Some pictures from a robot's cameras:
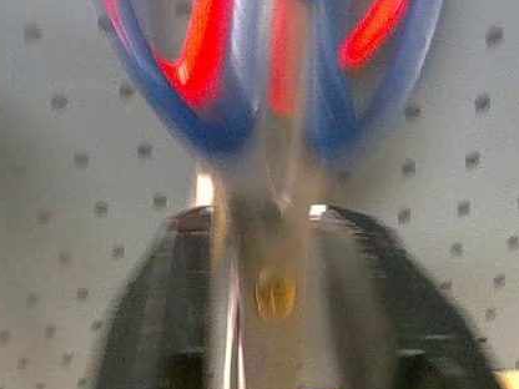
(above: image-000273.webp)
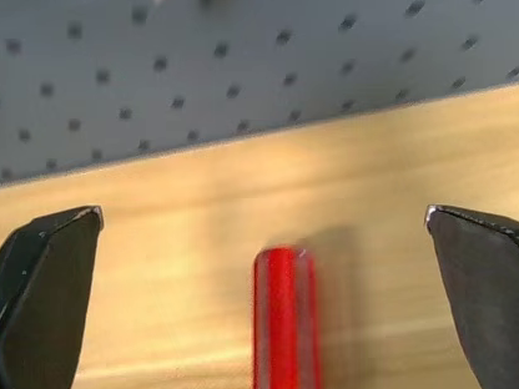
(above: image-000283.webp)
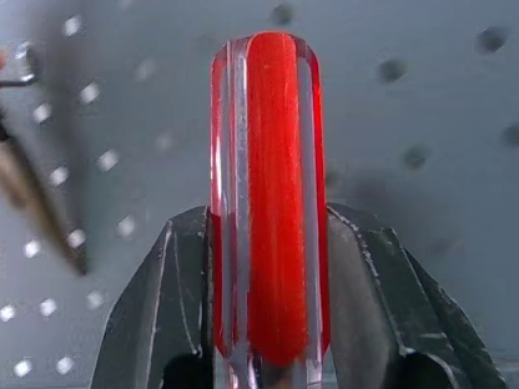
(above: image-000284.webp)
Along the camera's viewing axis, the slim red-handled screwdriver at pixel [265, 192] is 8.7 centimetres out.
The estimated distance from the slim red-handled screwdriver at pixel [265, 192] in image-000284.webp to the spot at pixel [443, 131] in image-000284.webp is 6.5 centimetres.
